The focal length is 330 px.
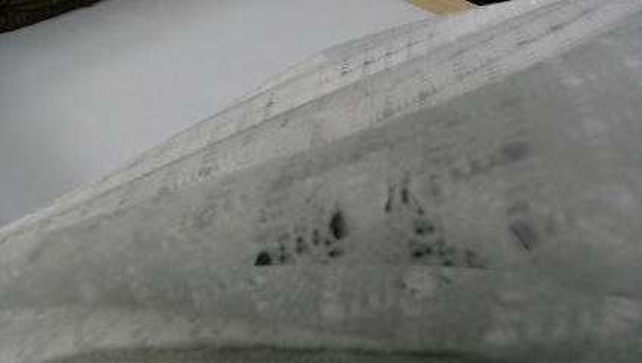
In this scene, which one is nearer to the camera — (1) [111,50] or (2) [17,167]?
(2) [17,167]

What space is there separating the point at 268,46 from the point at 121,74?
9.0 cm

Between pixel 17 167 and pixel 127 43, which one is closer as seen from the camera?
pixel 17 167

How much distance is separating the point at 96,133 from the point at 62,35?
9.6cm

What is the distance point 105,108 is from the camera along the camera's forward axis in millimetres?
173

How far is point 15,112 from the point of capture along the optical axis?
0.546ft

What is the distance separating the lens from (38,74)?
0.603 feet

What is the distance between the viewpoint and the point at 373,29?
24.3 centimetres

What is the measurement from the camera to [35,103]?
0.561 feet

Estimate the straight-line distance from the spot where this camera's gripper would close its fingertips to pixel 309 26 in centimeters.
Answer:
17.3

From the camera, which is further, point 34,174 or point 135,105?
point 135,105

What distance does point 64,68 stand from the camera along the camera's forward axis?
0.618 feet

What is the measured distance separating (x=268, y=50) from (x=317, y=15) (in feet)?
0.20

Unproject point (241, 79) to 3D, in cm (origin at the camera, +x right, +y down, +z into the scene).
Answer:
(-4.7, -6.1, 19.5)

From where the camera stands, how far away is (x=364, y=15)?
0.25 metres

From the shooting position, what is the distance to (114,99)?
0.582 ft

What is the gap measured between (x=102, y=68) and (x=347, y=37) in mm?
157

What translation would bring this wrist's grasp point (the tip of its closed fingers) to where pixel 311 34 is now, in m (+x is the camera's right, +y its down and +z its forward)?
(-0.015, -0.111, 0.119)

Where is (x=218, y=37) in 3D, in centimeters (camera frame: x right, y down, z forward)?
(-6.8, -9.7, 22.0)

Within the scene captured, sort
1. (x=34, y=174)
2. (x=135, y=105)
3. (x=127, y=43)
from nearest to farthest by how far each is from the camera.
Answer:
(x=34, y=174)
(x=135, y=105)
(x=127, y=43)

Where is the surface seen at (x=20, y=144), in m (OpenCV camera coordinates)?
(-0.142, -0.018, 0.155)

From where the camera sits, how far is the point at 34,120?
0.539ft

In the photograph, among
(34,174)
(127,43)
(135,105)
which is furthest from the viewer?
(127,43)

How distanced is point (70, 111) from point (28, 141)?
2.4 cm
